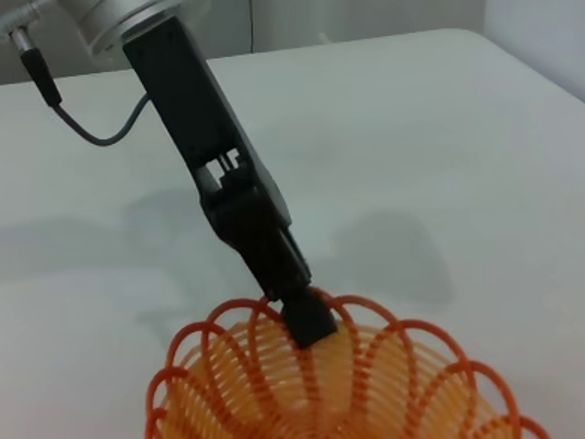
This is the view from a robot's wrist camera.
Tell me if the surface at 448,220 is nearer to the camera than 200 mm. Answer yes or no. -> No
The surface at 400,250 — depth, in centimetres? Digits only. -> 53.4
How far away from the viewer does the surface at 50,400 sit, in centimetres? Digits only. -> 42.6
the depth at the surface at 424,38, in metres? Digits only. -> 0.832
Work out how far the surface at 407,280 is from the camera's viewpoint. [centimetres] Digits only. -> 50.9
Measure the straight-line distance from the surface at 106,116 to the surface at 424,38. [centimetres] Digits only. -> 31.3
